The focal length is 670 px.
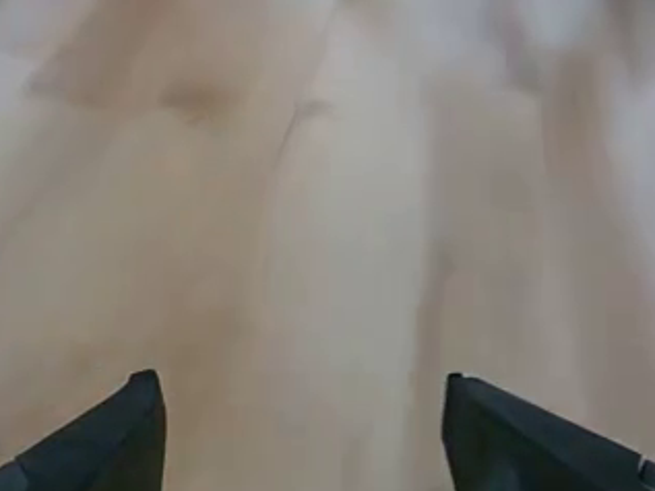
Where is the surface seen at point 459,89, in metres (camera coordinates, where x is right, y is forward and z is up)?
(0.050, 0.269, 0.060)

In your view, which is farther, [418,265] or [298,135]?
[298,135]

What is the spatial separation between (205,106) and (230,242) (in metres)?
0.065

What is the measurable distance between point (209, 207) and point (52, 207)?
0.044 m

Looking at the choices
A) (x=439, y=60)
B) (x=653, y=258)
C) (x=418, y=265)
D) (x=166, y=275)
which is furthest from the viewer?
(x=439, y=60)

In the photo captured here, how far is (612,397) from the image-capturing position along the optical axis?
0.572 feet

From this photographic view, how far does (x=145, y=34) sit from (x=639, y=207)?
18.5cm

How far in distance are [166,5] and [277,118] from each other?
8.3 centimetres

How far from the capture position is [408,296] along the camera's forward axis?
183 millimetres

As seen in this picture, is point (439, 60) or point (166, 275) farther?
point (439, 60)

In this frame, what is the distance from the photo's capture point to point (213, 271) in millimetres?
174

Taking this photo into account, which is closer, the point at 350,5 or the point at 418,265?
the point at 418,265

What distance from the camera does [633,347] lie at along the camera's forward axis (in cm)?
18.9

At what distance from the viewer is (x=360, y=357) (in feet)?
0.541

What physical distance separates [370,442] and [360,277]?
0.164 feet

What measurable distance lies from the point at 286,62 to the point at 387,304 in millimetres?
118

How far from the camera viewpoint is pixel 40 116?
7.98 inches

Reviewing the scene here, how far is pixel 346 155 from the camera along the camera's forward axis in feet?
0.730

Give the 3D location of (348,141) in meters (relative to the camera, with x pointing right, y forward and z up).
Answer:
(0.006, 0.228, 0.035)

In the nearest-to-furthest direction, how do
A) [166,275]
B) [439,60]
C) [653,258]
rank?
[166,275]
[653,258]
[439,60]

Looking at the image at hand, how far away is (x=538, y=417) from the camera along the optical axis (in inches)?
3.53

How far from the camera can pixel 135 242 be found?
0.574 feet

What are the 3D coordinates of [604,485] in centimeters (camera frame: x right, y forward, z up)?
(2.8, 7.0, -2.5)
